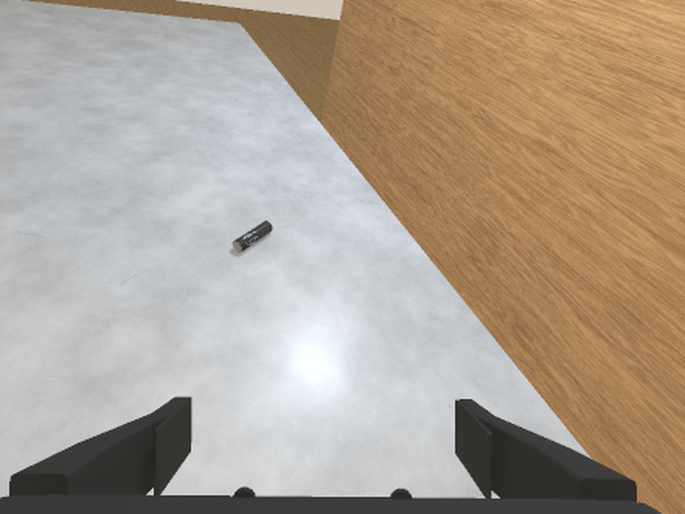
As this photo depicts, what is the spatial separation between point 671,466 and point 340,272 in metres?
0.557

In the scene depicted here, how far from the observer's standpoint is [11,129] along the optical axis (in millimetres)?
462

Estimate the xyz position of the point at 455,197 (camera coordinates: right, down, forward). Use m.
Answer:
(0.248, -0.130, 0.833)

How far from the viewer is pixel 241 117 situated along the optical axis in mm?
621

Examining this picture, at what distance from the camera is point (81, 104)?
54.2 centimetres

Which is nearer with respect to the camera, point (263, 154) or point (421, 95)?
point (263, 154)

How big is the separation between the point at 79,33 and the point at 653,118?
1.012m

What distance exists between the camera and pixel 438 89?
0.830 m

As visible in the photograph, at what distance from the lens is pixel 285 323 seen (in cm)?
34.2

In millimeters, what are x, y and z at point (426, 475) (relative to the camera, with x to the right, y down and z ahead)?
(61, 159, 275)

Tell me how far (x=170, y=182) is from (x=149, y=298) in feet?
0.610

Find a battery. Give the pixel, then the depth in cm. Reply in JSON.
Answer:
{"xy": [252, 236], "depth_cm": 39.7}

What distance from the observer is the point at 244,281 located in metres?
0.367

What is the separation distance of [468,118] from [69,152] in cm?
69.4

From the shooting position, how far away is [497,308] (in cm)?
77.6

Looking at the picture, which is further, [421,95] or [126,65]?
[421,95]

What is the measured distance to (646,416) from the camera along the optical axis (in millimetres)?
565
